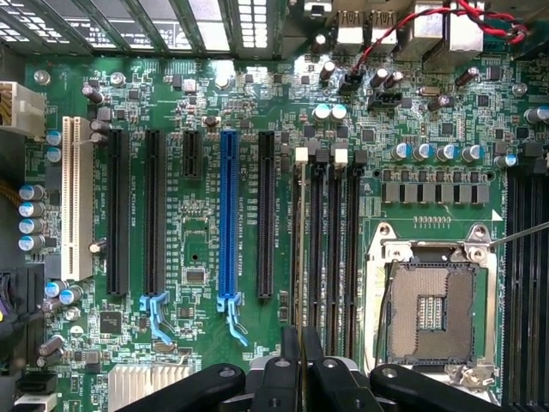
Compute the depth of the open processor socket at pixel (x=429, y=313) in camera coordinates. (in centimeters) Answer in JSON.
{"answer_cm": 19.5}
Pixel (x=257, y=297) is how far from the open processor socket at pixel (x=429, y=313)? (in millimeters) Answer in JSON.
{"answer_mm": 100}
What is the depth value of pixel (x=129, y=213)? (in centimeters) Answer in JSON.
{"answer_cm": 19.1}
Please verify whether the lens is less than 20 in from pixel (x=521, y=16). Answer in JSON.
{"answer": true}
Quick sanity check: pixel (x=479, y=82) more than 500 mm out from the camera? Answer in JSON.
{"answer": false}
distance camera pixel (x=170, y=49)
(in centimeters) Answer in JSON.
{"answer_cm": 18.4}
